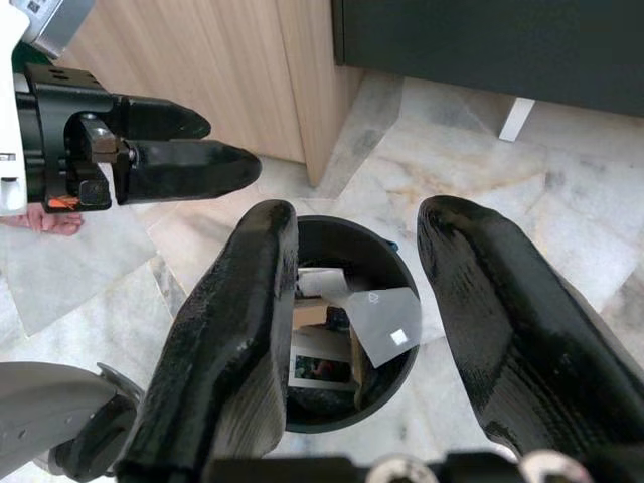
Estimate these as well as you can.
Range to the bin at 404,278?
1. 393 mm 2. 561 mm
2. 561 mm
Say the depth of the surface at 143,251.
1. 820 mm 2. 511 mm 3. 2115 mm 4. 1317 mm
1. 820 mm
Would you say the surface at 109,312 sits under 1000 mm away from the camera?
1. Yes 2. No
1. Yes
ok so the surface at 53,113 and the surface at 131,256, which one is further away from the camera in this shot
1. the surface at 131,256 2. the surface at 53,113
1. the surface at 131,256
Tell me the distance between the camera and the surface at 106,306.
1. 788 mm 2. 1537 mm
1. 788 mm
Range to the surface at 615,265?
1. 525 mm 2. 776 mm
2. 776 mm
